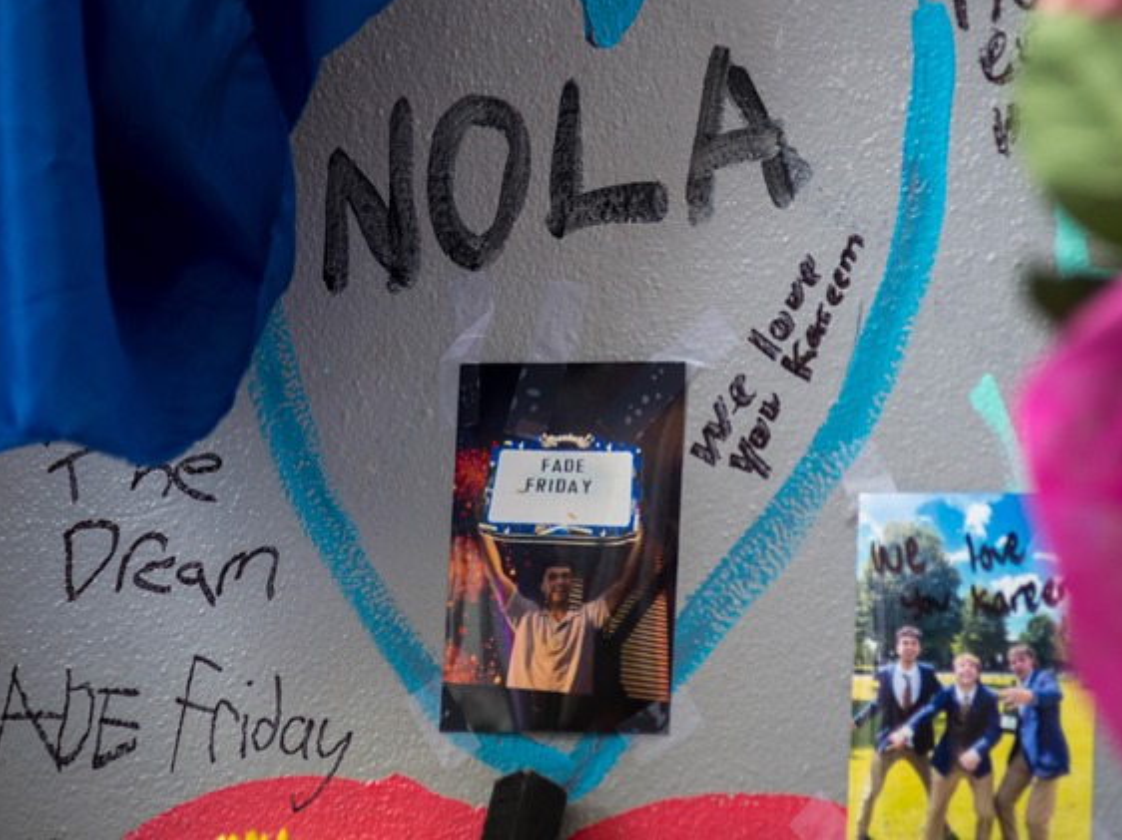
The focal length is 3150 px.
Depth reading at the taped photograph seen at (561, 547)? Measure in centimeters.
Answer: 125 cm
Depth reading at the green leaf seen at (1121, 134)? Measure in centimeters.
Answer: 82 cm
Depth reading at the point at (1115, 342)? Measure in centimeters.
Answer: 80 cm
Depth reading at the point at (524, 503)? Measure in centimeters.
Answer: 126 cm
Depth reading at the point at (623, 66)? Measure in centimeters.
Answer: 127 cm
Depth reading at the point at (392, 611)? Measure in centimeters.
Answer: 128 cm
Say how far the green leaf seen at (1121, 134) is from the taped photograph seen at (561, 547). Measure in centimeters.
Answer: 49 cm
